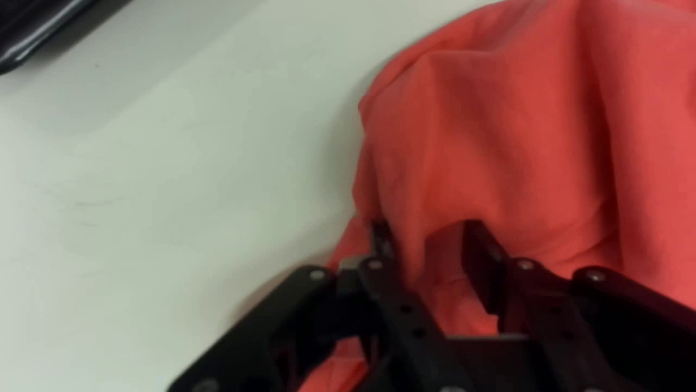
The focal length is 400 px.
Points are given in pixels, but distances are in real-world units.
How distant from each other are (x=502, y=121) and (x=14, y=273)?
0.25 m

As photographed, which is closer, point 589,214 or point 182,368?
point 589,214

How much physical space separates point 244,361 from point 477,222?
107 mm

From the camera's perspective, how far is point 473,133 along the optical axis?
0.16m

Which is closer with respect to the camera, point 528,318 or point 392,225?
point 528,318

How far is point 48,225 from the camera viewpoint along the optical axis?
0.20 metres

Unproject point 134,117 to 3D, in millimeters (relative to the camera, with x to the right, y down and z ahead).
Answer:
(-106, -39, 195)

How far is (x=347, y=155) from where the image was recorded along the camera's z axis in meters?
0.19

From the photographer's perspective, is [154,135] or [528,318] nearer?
[528,318]

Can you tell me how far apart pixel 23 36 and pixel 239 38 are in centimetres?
8.9

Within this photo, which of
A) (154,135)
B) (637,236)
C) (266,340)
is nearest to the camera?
(266,340)

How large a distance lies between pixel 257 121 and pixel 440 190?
93 mm

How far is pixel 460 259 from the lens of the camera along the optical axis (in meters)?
0.17

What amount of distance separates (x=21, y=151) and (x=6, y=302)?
0.264ft

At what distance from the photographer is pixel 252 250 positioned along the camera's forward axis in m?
0.20

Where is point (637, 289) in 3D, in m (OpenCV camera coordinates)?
(0.080, 0.026, 0.112)

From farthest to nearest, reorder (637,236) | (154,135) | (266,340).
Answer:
(154,135), (637,236), (266,340)

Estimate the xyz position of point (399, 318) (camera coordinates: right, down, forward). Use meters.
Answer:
(0.012, 0.028, 0.094)

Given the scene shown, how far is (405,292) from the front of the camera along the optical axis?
0.342 feet

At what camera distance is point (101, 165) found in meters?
0.20

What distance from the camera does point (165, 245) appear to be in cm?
20.3

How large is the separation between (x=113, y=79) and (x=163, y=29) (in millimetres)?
35

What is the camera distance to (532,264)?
0.414ft
